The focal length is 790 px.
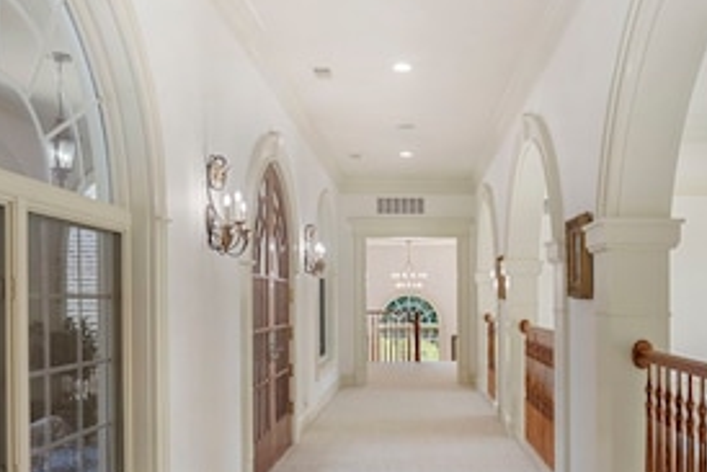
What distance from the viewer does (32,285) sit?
8.41ft

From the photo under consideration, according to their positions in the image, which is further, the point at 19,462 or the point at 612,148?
the point at 612,148

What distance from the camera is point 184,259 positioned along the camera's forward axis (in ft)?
12.1

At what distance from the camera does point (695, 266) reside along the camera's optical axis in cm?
1007

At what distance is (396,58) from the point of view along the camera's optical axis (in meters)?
5.58

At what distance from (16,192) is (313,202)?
19.7ft

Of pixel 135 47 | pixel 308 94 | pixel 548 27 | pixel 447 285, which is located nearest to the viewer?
pixel 135 47

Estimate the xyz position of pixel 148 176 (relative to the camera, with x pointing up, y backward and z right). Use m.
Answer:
(0.22, -3.21, -0.78)

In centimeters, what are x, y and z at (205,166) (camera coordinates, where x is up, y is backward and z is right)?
(34, -410, -72)

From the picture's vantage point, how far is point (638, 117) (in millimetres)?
3204

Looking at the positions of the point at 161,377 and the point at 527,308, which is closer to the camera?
the point at 161,377

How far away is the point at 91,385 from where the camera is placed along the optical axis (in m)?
2.97

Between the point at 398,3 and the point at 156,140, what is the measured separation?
1.92m

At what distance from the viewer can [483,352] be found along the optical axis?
9.97 meters

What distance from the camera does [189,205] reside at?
3.81 m

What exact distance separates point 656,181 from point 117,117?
2.21 metres

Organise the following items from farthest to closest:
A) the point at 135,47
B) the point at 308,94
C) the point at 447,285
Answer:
1. the point at 447,285
2. the point at 308,94
3. the point at 135,47

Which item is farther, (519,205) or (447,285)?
(447,285)

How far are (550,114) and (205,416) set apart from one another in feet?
9.18

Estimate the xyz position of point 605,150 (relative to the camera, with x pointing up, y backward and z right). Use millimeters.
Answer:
(373, -3426, 1119)

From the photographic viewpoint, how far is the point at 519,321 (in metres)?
6.89

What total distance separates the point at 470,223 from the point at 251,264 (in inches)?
243

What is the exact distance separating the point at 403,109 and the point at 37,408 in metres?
5.01
